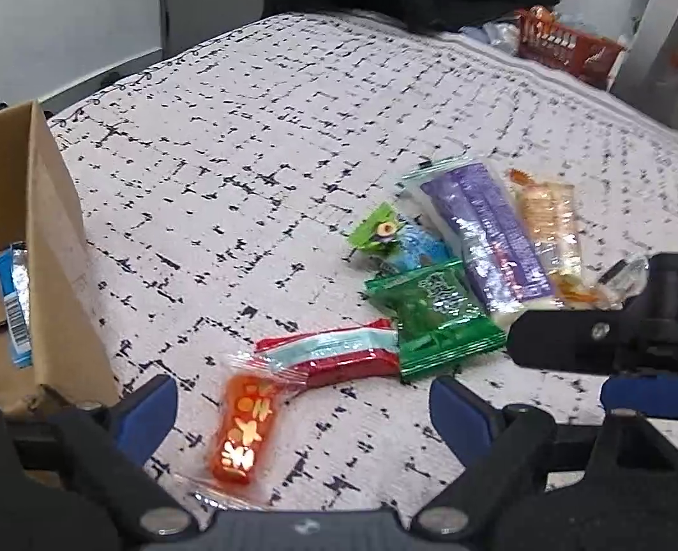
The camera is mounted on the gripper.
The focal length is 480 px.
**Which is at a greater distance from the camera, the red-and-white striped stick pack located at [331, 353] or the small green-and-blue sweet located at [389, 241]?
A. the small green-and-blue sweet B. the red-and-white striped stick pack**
A

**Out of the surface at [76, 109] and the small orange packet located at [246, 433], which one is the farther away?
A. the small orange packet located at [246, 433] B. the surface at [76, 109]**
B

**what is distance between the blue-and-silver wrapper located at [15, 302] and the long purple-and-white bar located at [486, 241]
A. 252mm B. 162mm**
A

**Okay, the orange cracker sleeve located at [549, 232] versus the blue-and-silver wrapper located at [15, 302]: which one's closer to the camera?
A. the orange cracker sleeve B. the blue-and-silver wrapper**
B

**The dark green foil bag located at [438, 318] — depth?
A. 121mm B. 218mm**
B

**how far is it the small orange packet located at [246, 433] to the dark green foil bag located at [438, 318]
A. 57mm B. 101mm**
B

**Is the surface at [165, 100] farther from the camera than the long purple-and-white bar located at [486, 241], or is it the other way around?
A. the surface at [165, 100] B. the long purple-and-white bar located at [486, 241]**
A

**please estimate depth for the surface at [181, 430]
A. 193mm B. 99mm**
A

